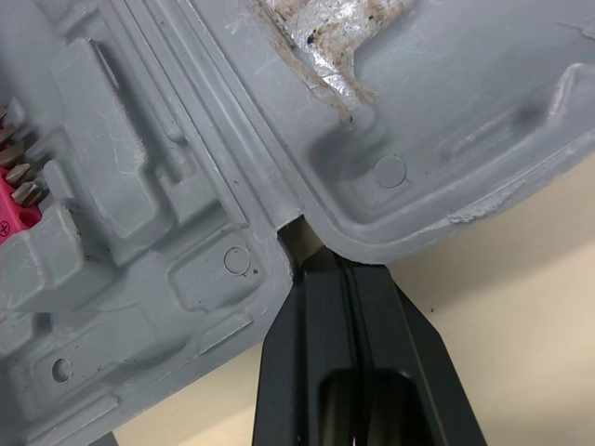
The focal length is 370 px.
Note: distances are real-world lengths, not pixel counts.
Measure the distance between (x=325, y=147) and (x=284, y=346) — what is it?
47 millimetres

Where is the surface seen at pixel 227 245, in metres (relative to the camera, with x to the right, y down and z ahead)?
(-0.020, 0.006, 0.098)

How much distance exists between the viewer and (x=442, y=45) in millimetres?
91

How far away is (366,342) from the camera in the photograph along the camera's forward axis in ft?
0.204

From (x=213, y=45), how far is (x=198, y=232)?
51mm

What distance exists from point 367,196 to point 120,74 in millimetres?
81

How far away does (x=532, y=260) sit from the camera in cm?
9.1

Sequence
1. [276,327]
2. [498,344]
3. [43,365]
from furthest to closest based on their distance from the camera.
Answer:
[43,365]
[498,344]
[276,327]

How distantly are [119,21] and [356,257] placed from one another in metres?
0.100

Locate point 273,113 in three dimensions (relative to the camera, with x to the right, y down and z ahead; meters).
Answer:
(-0.007, -0.028, 0.091)

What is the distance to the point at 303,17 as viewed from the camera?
0.100 meters

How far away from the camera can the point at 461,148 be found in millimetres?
86

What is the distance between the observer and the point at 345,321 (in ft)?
0.220

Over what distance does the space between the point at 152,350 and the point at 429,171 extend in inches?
3.47

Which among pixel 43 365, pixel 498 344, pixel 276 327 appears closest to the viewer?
pixel 276 327

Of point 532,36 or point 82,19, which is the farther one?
point 82,19

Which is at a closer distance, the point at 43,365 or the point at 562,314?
the point at 562,314

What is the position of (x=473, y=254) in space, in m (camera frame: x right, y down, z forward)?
(0.043, 0.008, 0.091)

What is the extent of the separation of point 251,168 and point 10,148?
85mm

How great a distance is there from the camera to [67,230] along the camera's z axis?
0.104 metres

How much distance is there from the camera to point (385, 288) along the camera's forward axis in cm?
7.4

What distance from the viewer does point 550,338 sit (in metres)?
0.089

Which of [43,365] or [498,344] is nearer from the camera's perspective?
[498,344]
